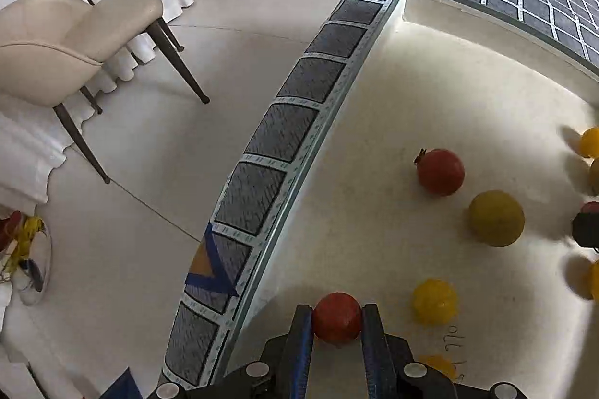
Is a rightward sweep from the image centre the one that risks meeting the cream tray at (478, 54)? Yes.
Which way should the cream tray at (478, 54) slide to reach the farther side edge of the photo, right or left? Left.
